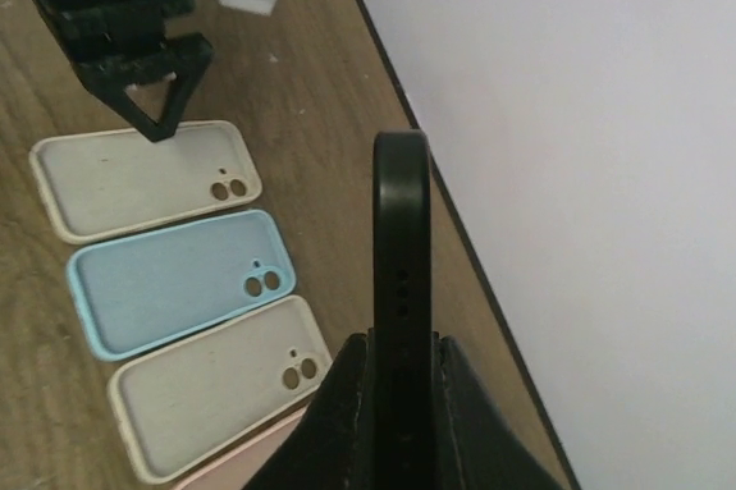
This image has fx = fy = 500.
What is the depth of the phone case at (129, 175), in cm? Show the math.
True span ≈ 15.4 cm
Endpoints: (43, 197), (245, 146)
Apparent span = √((245 - 43)² + (197 - 146)²) = 208 px
Distance from the camera = focal length × true span / apparent span = 500 × 15.4 / 208 = 37.0 cm
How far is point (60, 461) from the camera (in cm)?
27.8
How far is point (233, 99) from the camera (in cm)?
45.6
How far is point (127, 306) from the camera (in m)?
0.327
